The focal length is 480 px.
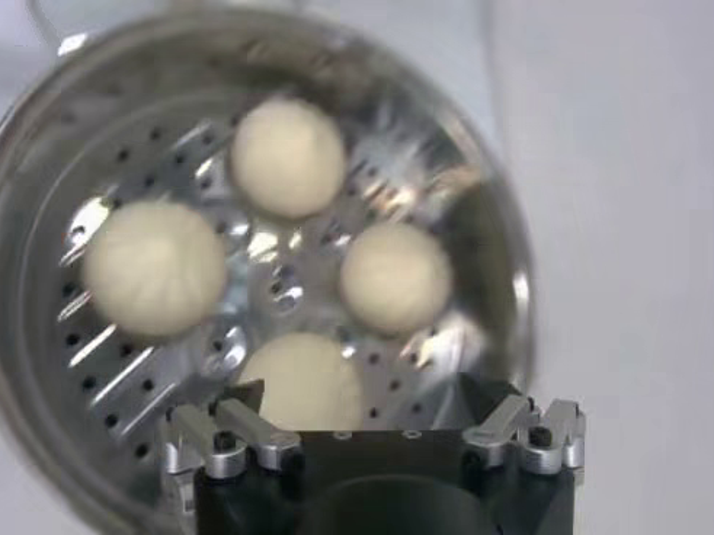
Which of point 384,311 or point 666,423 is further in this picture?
point 666,423

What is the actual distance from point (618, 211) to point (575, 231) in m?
0.053

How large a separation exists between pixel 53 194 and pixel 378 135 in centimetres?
21.1

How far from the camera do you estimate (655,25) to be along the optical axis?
0.486 m

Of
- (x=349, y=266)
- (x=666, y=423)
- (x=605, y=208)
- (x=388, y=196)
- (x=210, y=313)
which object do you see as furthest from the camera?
(x=605, y=208)

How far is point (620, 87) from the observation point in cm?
51.3

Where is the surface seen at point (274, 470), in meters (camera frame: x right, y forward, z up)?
(-0.026, 0.145, -0.062)

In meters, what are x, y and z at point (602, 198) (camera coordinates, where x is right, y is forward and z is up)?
(0.263, 0.520, 0.074)

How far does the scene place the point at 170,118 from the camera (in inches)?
12.14

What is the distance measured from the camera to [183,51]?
0.912ft

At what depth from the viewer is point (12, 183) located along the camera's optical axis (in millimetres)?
214

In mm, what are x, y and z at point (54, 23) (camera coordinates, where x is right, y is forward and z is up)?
(-296, 459, 238)

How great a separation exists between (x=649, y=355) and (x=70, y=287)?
1.587ft

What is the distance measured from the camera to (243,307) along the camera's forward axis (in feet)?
0.973

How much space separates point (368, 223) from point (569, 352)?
0.323m

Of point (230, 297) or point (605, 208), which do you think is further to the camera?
point (605, 208)

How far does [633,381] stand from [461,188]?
284 mm

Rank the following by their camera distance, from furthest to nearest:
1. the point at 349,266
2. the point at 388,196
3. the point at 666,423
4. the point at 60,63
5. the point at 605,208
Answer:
the point at 605,208 → the point at 666,423 → the point at 388,196 → the point at 349,266 → the point at 60,63

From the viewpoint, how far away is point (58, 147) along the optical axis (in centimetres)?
25.2

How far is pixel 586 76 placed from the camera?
1.804 ft

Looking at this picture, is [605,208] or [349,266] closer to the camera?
[349,266]

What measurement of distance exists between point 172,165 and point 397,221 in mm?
157

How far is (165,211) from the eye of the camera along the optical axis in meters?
0.257
